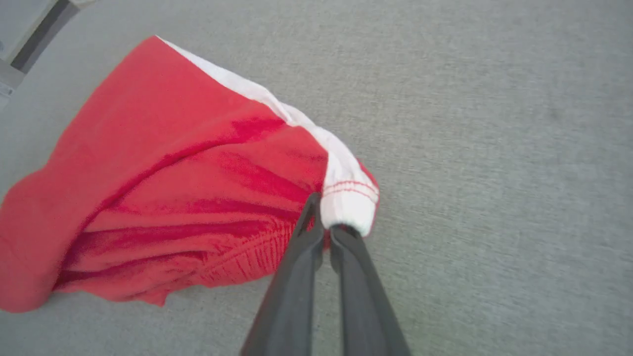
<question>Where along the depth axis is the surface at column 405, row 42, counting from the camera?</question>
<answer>It's roughly 0.176 m from the lens.</answer>
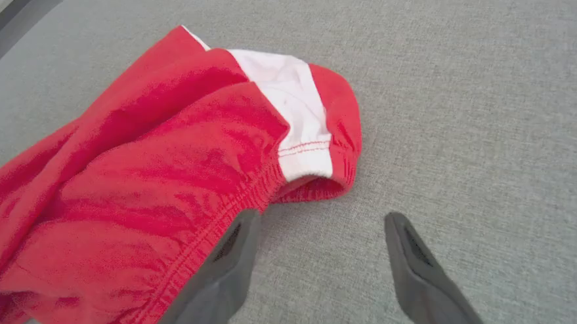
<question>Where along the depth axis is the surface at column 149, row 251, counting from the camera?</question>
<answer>It's roughly 0.149 m from the lens.</answer>
